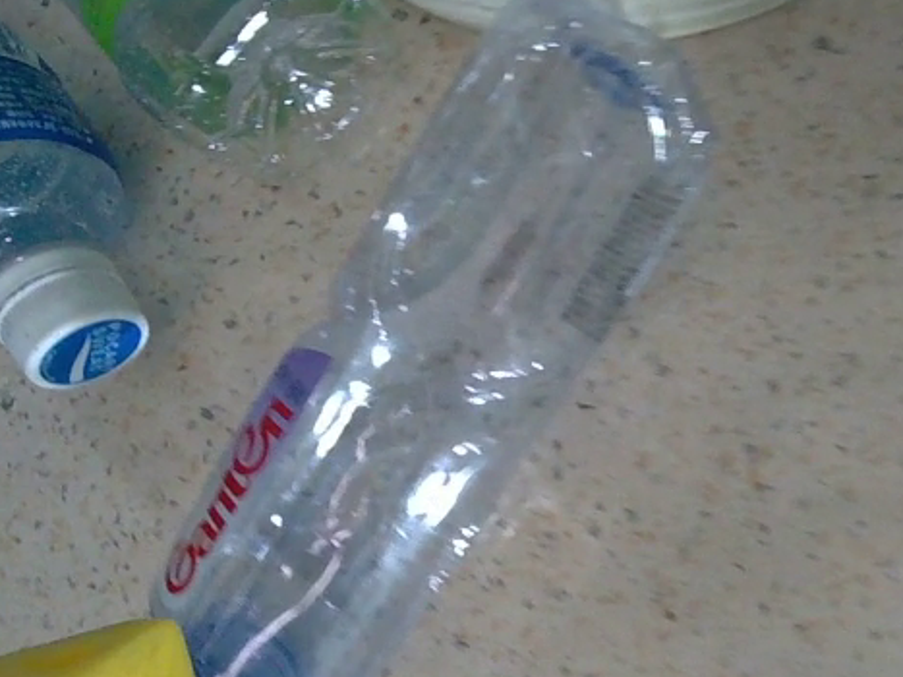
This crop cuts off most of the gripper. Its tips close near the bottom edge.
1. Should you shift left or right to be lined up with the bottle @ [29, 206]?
left
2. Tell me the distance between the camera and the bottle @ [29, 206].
about 7.1 inches
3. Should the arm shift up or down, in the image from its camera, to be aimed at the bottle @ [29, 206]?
up
